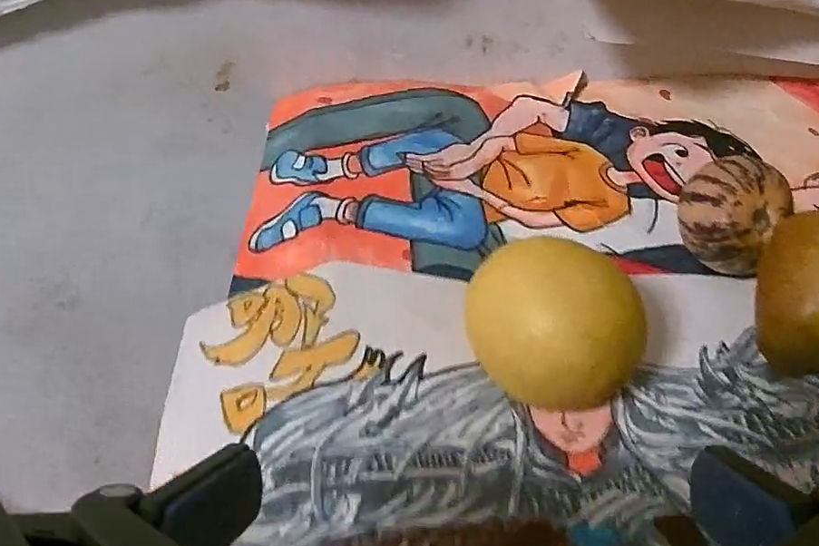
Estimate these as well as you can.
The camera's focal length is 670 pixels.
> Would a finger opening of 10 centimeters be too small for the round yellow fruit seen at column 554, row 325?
nope
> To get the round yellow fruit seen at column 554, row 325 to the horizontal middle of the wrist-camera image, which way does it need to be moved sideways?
left
